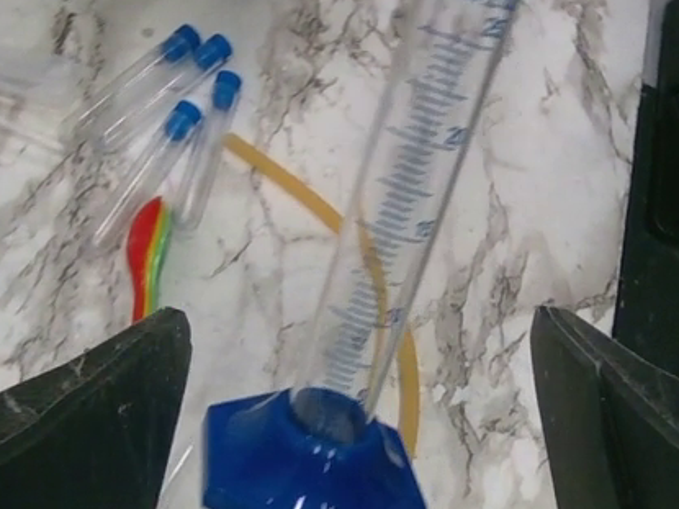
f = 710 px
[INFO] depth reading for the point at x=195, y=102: 14 inches
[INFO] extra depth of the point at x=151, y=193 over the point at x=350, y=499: 7 inches
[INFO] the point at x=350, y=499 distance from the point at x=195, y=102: 9 inches
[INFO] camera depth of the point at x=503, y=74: 16 inches
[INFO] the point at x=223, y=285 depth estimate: 12 inches
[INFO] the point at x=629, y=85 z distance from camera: 17 inches
